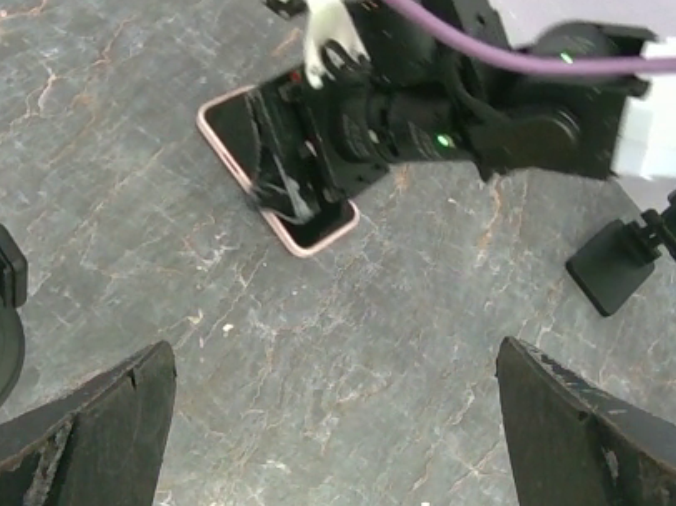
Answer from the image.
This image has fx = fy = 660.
(1) Relative to where the hand is now, is the phone at pixel (223, 120) left or right? Reply in plain English.
Solution: From the hand's current position, the phone at pixel (223, 120) is to the left.
